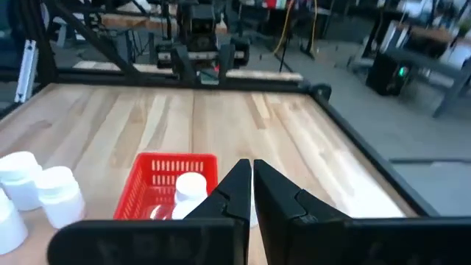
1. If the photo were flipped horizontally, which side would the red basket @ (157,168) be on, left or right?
right
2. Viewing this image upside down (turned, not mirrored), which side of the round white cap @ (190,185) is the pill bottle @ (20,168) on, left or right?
right
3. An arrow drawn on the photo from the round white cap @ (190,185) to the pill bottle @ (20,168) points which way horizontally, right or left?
left
